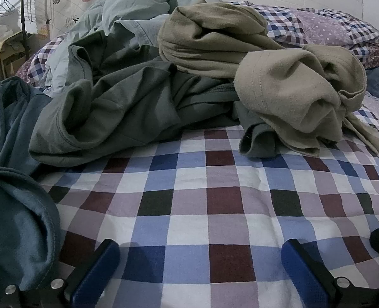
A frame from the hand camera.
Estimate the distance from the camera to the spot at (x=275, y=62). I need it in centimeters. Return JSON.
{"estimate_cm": 12.6}
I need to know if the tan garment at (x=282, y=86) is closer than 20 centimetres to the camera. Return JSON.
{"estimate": true}
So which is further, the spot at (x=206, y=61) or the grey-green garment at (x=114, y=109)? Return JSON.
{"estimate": "spot at (x=206, y=61)"}
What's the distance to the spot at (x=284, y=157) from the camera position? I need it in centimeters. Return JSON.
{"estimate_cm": 16.9}
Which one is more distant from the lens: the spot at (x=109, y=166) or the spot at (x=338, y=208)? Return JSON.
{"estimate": "spot at (x=109, y=166)"}
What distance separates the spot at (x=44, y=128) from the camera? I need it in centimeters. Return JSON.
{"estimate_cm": 13.8}
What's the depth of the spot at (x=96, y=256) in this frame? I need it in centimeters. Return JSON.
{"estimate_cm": 8.0}
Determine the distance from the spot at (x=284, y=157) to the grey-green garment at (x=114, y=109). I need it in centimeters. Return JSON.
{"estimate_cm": 16.3}
